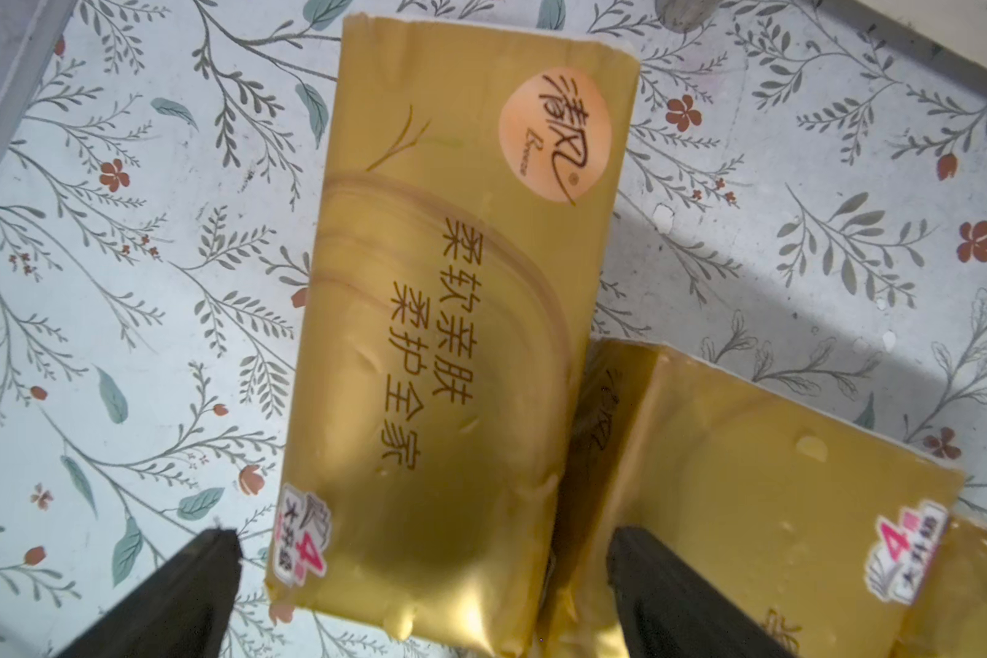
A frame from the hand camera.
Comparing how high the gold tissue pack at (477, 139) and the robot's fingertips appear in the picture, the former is higher.
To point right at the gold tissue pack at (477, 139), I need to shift 0.01 m to the right and 0.08 m up.
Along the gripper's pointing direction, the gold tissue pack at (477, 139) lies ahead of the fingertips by 0.04 m.
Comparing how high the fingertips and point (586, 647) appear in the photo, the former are higher.
